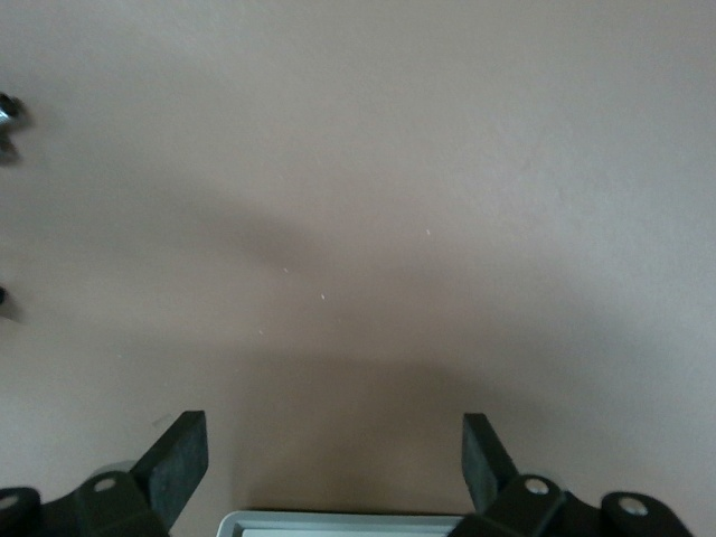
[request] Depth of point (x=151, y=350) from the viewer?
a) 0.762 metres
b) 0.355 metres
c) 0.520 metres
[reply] b)
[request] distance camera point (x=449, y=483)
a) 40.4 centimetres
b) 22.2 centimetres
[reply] a)
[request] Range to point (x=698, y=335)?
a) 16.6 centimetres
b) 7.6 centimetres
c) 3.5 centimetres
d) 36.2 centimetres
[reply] d)
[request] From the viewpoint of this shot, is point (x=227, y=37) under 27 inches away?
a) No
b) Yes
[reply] b)
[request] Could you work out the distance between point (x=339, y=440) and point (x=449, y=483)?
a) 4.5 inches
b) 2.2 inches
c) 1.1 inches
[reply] a)
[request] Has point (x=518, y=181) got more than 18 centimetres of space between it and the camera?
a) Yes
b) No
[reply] a)
